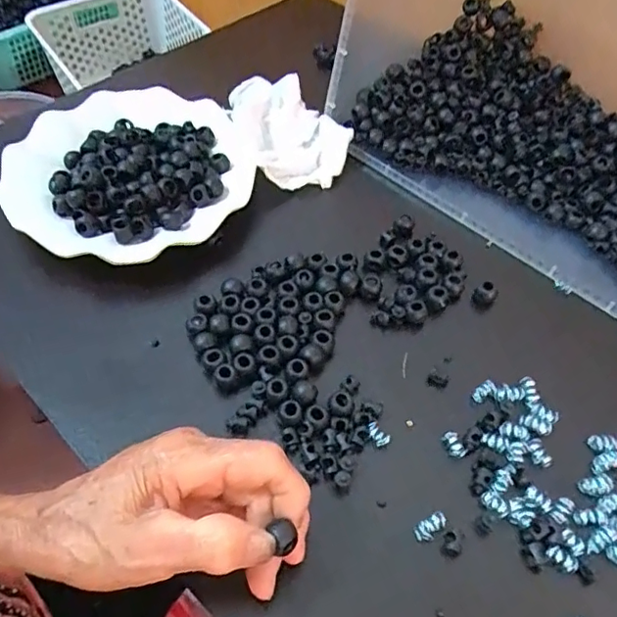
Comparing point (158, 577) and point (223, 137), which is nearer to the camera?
point (158, 577)

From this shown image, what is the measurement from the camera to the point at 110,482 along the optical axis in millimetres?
240

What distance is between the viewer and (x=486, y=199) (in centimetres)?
42.8

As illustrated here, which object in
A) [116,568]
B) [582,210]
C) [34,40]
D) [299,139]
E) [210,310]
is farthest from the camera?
[34,40]

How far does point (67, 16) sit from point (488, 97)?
2.138 feet

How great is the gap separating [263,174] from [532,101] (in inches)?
9.04

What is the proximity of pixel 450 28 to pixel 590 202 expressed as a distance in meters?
0.189

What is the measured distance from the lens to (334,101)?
0.456 metres

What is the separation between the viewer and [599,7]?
49.3cm

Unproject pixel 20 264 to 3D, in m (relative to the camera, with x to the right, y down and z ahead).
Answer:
(-0.203, -0.031, 0.392)

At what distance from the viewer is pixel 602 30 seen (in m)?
0.509

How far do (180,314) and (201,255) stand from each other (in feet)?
0.164

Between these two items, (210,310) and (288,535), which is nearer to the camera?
(288,535)

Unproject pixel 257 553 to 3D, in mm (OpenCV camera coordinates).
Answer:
(-22, 105, 237)

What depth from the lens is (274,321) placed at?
34.9 cm

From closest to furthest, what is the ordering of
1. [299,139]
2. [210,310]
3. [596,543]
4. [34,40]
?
[596,543]
[210,310]
[299,139]
[34,40]

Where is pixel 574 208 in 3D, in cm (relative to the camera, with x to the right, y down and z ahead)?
(19.7, -7.4, 41.1)

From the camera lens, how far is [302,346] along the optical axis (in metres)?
0.342

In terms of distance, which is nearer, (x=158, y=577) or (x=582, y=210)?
(x=158, y=577)

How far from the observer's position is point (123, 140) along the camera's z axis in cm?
42.2

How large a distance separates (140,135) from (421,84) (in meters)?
0.229

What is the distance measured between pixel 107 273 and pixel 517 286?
28.0 cm

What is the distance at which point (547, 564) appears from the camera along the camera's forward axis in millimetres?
278
